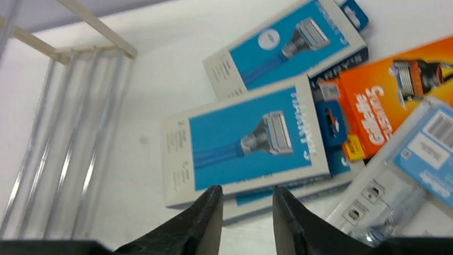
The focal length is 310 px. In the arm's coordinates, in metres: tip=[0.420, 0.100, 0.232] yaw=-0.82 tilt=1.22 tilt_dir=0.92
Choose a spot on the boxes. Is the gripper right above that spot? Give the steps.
Boxes: pixel (246, 138)
Spot straight below the gripper: (326, 222)
Offset right in the picture ≈ -0.068 m
Offset up in the picture ≈ 0.087 m
Picture right, in the arm's axes = (cos(yaw), sin(yaw)) = (cos(-0.82), sin(-0.82)) = (0.682, -0.731)
Picture up, in the arm's axes = (-sin(yaw), cos(yaw)) = (0.731, 0.682)
Move = offset right × picture right + offset up × picture up = -0.068 × (0.682, -0.731) + 0.087 × (0.731, 0.682) = (0.017, 0.109) m
Target = tip + move = (0.420, 0.100) + (0.017, 0.109) = (0.437, 0.209) m
Length of the move = √(0.017² + 0.109²) = 0.110 m
Lined up (within 0.02 m)? 0.110 ≥ 0.02, so no
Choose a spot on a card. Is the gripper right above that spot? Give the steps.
Card: pixel (437, 161)
Spot straight below the gripper: (326, 222)
Offset right in the picture ≈ 0.111 m
Offset up in the picture ≈ 0.044 m
Picture right, in the arm's axes = (cos(yaw), sin(yaw)) = (cos(-0.82), sin(-0.82)) = (0.682, -0.731)
Picture up, in the arm's axes = (-sin(yaw), cos(yaw)) = (0.731, 0.682)
Move = offset right × picture right + offset up × picture up = 0.111 × (0.682, -0.731) + 0.044 × (0.731, 0.682) = (0.108, -0.051) m
Target = tip + move = (0.420, 0.100) + (0.108, -0.051) = (0.528, 0.049) m
Length of the move = √(0.108² + (-0.051)²) = 0.119 m
Lined up (within 0.02 m)? 0.119 ≥ 0.02, so no
